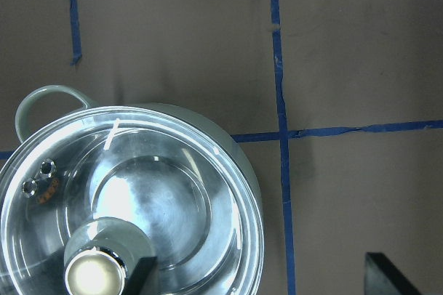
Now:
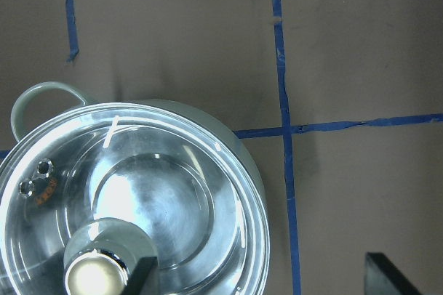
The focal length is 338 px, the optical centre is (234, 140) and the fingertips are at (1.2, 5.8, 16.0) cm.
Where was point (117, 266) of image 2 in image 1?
[116, 263]
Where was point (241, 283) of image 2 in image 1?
[236, 283]
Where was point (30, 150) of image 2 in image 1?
[33, 150]
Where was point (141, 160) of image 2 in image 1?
[141, 162]
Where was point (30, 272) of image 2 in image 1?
[30, 270]
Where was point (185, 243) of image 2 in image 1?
[183, 244]
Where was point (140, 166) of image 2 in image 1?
[139, 167]
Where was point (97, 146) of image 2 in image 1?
[98, 148]
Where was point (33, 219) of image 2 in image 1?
[34, 218]
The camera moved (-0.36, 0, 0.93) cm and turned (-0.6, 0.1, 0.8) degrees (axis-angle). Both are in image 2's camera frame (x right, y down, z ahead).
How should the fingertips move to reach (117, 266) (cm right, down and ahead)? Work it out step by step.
Match in image 1: (116, 263)
Lens distortion: small
Corrected for the turn = (116, 263) rotated by (0.6, -0.1, -0.8) degrees = (117, 261)
Parallax in y = 261 - 266 = -5 px, too small to triangulate
Estimated depth ≈ 22.3 cm
Right of the camera = (x - centre x) * depth / focal length = (117 - 234) * 22.3 / 338 = -7.7 cm
Down from the camera = (y - centre y) * depth / focal length = (266 - 140) * 22.3 / 338 = 8.3 cm
From the fingertips = (right, down, depth) - fingertips = (-7.7, 8.3, 22.3) - (1.2, 5.8, 16.0) = (-8.9, 2.5, 6.3) cm
Between the fingers? no
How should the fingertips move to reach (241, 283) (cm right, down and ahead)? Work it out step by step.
Match in image 1: (236, 283)
Lens distortion: small
Corrected for the turn = (236, 283) rotated by (0.6, -0.1, -0.8) degrees = (237, 279)
Parallax in x = 237 - 241 = -4 px, too small to triangulate
Estimated depth ≈ 30.2 cm
Right of the camera = (x - centre x) * depth / focal length = (241 - 234) * 30.2 / 338 = 0.6 cm
Down from the camera = (y - centre y) * depth / focal length = (283 - 140) * 30.2 / 338 = 12.8 cm
From the fingertips = (right, down, depth) - fingertips = (0.6, 12.8, 30.2) - (1.2, 5.8, 16.0) = (-0.6, 7.0, 14.2) cm
Between the fingers? no
